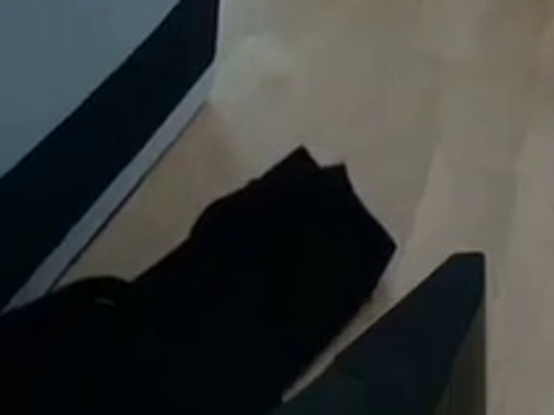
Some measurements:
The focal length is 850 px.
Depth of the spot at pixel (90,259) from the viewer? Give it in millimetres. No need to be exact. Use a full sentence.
The distance between the lens and the spot at pixel (90,259) is 364 mm.
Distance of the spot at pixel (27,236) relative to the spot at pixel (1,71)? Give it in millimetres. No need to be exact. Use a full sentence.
The Euclidean distance from the spot at pixel (1,71) to the spot at pixel (27,236) measures 73 mm.
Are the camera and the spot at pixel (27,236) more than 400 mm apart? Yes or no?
no
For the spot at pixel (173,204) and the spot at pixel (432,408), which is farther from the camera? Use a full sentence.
Of the pair the spot at pixel (173,204) and the spot at pixel (432,408), the one farther out is the spot at pixel (173,204).
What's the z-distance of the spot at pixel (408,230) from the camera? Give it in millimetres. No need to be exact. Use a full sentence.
The photo places the spot at pixel (408,230) at a depth of 368 mm.
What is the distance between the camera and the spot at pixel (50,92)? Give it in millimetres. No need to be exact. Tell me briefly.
The depth of the spot at pixel (50,92) is 288 mm.
